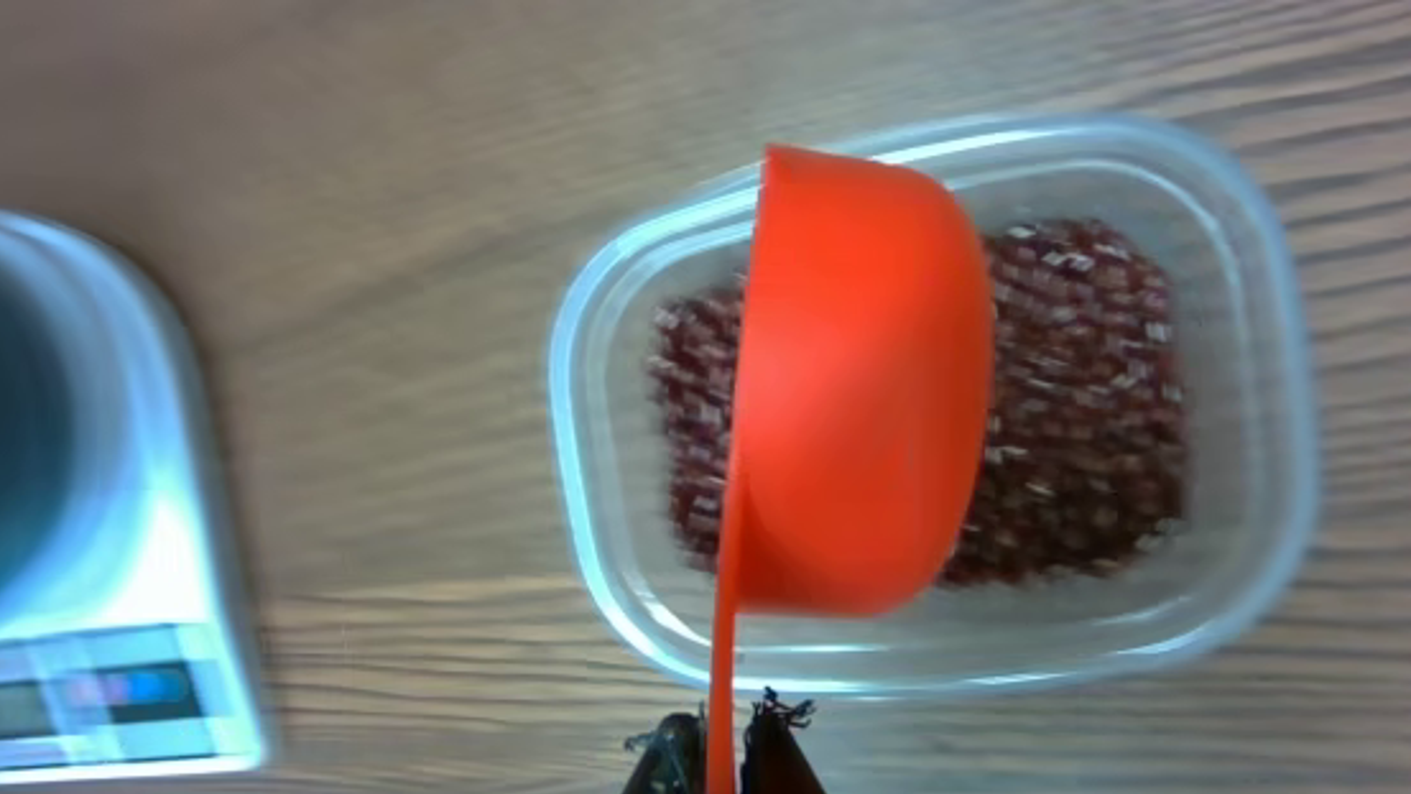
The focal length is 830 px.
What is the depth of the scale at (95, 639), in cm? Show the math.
Actual span ≈ 21.1 cm
Opposite edges: (102, 246), (102, 777)
Span in pixels = 777 − 246 = 531 px
Depth = focal length × actual span ÷ span in pixels = 830 × 21.1 ÷ 531 = 33.0 cm
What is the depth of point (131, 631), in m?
0.312
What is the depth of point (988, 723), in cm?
25.0
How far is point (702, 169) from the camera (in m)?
0.259
